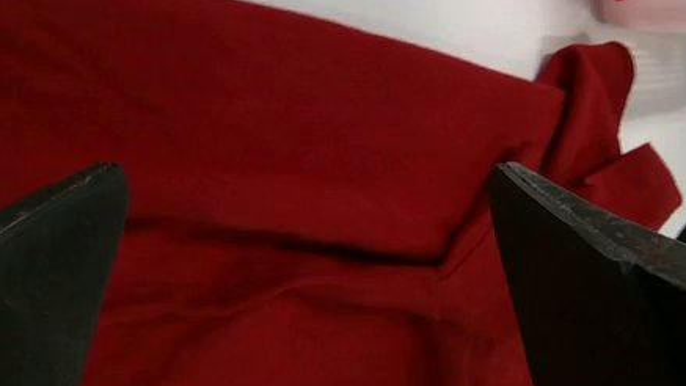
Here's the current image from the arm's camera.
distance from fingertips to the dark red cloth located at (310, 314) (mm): 98
